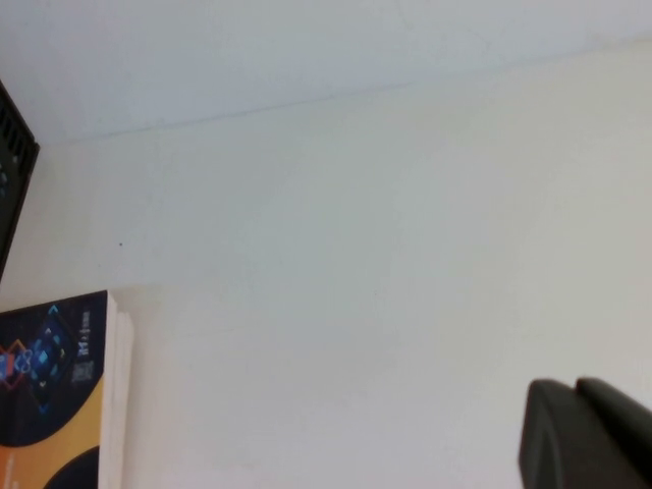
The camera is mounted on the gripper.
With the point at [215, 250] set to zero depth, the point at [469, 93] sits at 0.097 m.
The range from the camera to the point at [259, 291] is 0.493 m.
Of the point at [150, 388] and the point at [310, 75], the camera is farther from the point at [310, 75].
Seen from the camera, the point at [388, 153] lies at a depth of 0.582 m.
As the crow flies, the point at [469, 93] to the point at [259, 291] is 0.306 m.
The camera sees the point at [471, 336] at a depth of 0.444 m.
